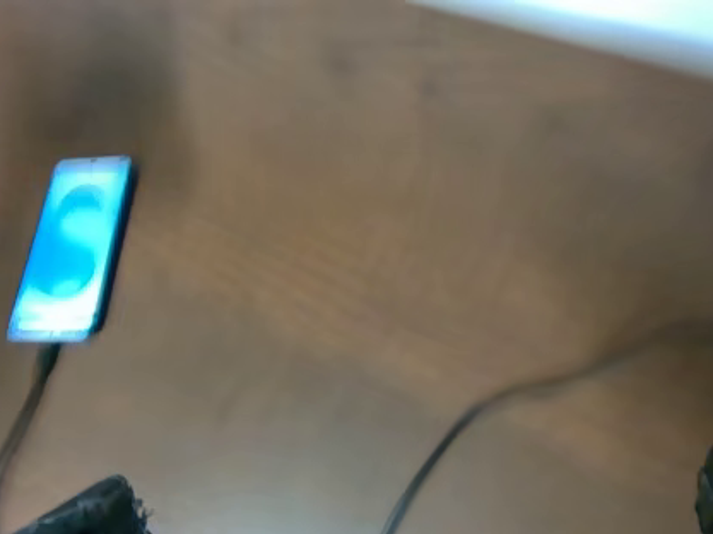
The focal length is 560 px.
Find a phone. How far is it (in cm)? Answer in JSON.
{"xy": [57, 315], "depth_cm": 43.3}
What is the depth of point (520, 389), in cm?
38.8
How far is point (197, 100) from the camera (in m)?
0.507
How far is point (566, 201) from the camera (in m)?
0.435
